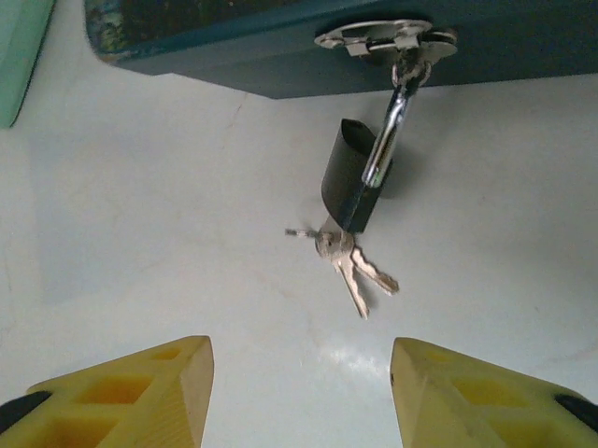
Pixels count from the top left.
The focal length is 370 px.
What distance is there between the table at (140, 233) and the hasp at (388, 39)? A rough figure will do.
About 8in apart.
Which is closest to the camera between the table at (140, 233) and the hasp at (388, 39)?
Looks like the hasp.
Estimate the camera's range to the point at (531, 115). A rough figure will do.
4in, roughly.
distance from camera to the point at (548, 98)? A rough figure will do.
That's 4in.
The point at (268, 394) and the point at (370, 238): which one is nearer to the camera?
The point at (370, 238), by the look of it.
